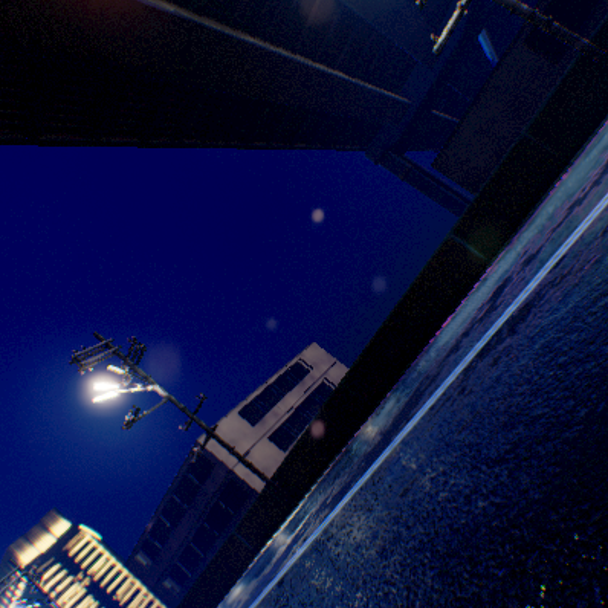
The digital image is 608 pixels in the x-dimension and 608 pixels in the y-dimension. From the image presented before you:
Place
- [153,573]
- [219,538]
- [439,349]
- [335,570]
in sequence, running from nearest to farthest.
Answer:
[335,570], [439,349], [219,538], [153,573]

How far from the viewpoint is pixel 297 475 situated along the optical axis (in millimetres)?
16879

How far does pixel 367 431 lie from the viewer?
11.5 m

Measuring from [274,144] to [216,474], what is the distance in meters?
22.1

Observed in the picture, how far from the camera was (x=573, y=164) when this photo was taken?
415 inches

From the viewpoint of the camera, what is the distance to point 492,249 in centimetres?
1220

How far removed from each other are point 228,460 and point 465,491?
32.2 m

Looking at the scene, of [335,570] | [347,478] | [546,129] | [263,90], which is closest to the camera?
[335,570]

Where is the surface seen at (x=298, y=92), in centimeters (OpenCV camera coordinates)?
(-24, -1111, 2581)

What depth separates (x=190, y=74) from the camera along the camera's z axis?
59.7 ft

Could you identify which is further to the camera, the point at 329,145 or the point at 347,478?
the point at 329,145

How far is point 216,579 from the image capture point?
2019 cm

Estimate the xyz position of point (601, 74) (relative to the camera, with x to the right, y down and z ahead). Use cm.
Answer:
(638, -492, 1033)

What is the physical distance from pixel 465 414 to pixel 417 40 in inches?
1510

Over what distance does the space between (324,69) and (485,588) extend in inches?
1189

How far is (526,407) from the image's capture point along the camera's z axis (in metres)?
2.58

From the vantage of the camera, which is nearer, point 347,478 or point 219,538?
point 347,478

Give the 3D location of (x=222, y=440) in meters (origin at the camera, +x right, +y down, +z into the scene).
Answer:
(-2.87, 4.87, 17.44)

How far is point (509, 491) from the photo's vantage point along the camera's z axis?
2.05m

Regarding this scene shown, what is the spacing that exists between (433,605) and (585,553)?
2.87ft

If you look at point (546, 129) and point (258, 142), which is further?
point (258, 142)

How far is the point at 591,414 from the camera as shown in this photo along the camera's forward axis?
6.04ft

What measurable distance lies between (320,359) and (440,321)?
3484 cm
